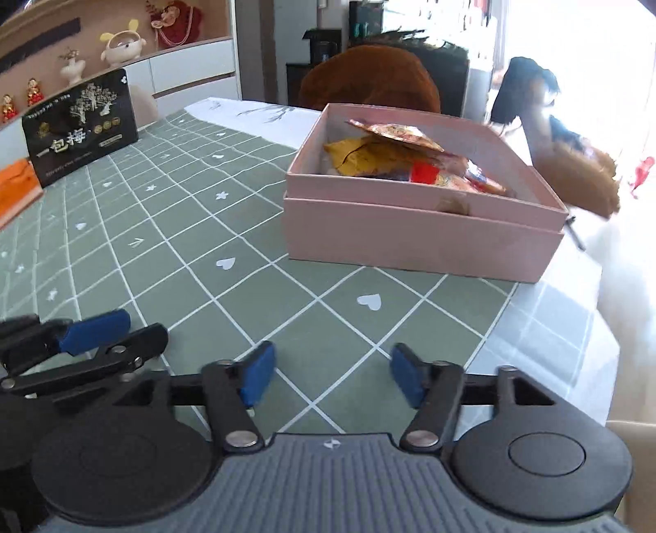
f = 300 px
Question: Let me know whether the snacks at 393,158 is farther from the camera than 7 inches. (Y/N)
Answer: Y

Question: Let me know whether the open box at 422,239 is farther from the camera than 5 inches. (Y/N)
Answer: Y

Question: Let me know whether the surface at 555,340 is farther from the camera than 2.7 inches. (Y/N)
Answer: Y

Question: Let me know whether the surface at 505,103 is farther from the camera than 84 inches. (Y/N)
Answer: N

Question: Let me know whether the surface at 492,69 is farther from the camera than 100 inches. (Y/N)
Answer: N

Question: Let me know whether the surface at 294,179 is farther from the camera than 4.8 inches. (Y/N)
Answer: Y

